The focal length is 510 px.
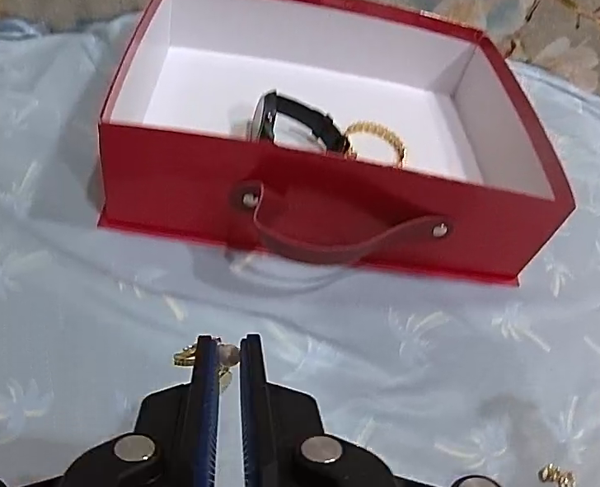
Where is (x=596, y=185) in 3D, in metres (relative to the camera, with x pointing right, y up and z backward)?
(0.363, 0.064, -0.541)

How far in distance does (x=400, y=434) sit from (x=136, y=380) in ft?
0.491

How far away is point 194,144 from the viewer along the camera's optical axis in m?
0.280

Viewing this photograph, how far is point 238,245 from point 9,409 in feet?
0.605

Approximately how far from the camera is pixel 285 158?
0.291m

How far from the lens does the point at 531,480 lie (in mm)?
263

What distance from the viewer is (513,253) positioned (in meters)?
0.363

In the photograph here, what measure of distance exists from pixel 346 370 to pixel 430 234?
0.361 ft

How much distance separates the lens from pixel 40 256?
292 mm

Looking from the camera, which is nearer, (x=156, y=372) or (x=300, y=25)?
(x=156, y=372)

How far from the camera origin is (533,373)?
0.326 metres

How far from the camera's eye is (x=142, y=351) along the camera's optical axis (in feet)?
0.883

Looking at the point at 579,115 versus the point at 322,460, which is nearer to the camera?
the point at 322,460

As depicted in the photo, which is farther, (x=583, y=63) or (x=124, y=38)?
(x=583, y=63)

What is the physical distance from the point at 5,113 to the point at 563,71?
71.1 cm

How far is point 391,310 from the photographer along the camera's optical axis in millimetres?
338

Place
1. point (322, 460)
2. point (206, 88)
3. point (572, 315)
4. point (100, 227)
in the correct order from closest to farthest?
point (322, 460) < point (100, 227) < point (572, 315) < point (206, 88)

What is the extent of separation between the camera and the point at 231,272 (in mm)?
328

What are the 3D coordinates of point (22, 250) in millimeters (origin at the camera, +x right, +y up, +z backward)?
(-176, -6, -291)

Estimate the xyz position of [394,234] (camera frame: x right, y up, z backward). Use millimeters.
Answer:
(59, 5, -315)

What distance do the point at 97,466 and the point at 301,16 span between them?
46.8cm

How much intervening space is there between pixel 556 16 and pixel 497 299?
44.0 cm

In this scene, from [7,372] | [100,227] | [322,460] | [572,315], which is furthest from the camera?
[572,315]
